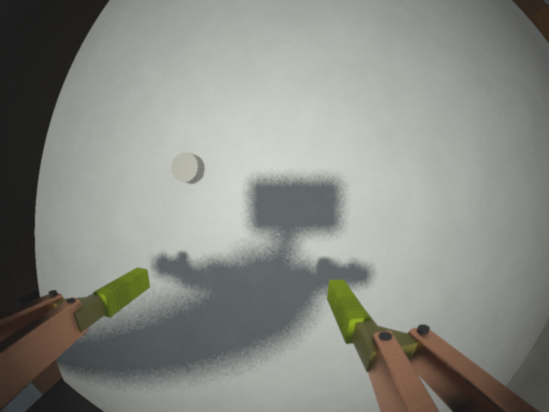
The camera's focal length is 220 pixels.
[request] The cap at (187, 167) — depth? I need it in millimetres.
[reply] Depth: 150 millimetres.
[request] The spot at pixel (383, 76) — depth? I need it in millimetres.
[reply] Depth: 151 millimetres.
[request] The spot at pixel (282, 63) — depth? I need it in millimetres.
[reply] Depth: 153 millimetres.
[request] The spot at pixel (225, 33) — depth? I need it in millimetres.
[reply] Depth: 152 millimetres.
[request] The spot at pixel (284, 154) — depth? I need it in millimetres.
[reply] Depth: 160 millimetres.
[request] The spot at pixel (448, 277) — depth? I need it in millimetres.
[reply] Depth: 164 millimetres.
